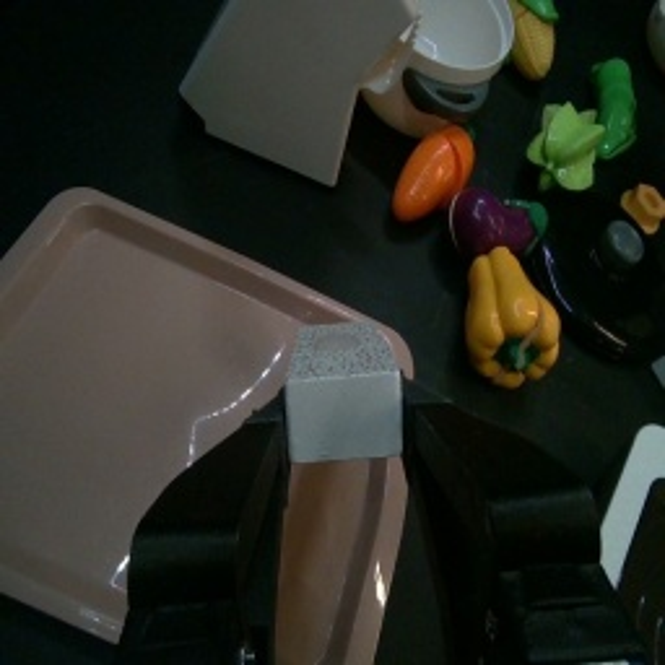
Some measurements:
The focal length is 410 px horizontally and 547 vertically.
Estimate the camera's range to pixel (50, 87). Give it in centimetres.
That's 27.6 cm.
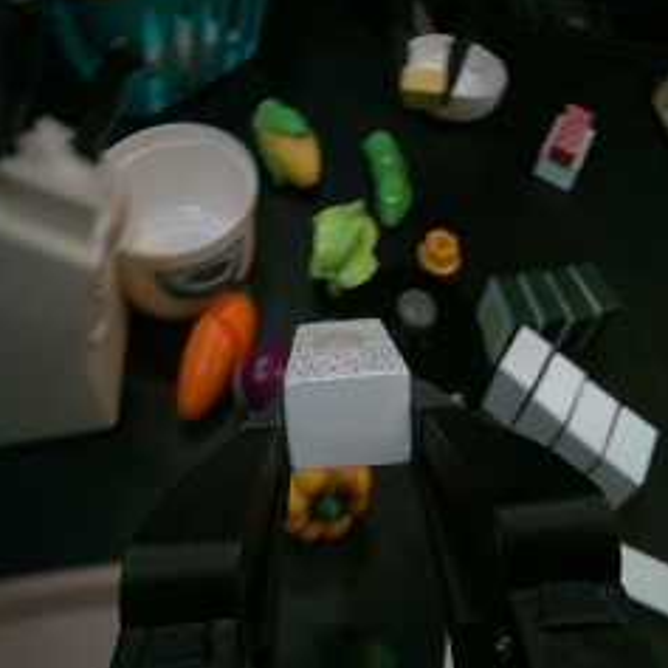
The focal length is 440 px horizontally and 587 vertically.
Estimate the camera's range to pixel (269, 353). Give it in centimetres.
That's 28.8 cm.
